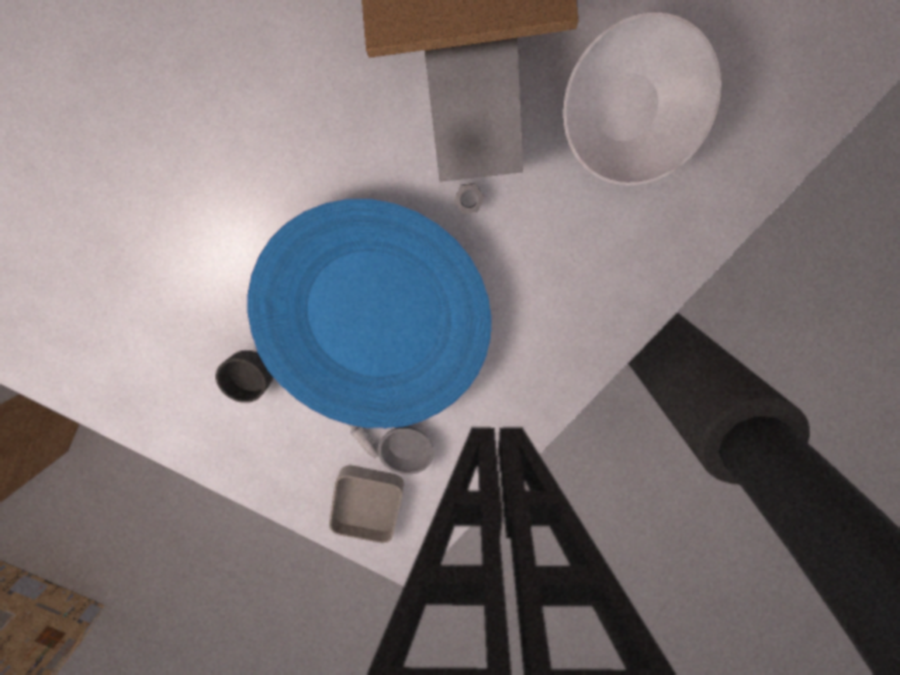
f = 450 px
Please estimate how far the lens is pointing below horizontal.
67 degrees.

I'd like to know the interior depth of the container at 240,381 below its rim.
1.6 centimetres.

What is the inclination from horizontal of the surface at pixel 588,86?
39 degrees.

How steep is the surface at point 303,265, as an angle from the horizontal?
25 degrees.

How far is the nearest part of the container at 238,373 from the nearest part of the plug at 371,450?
7.3 centimetres.

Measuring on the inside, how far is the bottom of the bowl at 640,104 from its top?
2.6 centimetres.

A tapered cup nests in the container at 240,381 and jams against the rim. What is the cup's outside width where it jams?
3.8 centimetres.

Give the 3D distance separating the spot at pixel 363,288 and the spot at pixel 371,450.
15.2 centimetres.

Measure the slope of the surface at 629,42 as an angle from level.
43 degrees.

